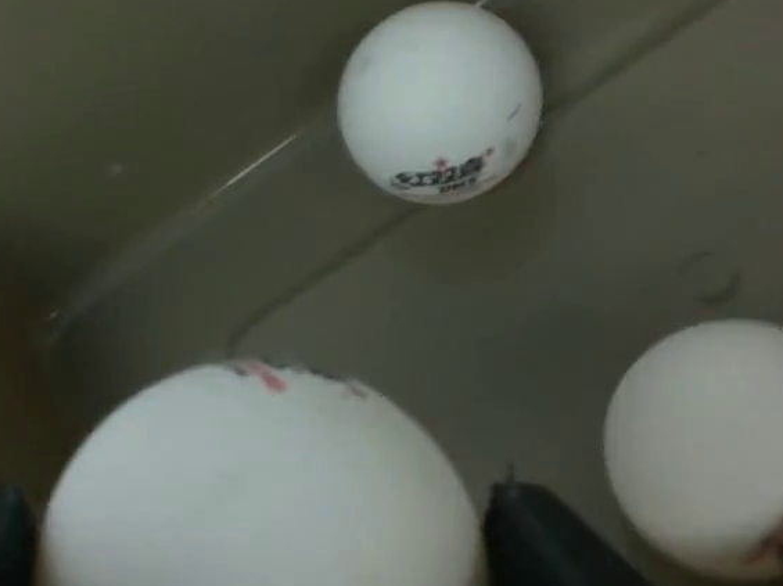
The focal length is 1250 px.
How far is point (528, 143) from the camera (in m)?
0.241
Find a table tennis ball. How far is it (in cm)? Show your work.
Pixel: (261, 564)
Opposite edges: (39, 556), (482, 556)
Size in pixels = 482 − 39 = 443 px
Actual size ≈ 3.8 cm
Depth = focal length × actual size / size in pixels = 1250 × 3.8 / 443 = 10.7 cm
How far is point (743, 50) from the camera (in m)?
0.249
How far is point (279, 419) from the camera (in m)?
0.107
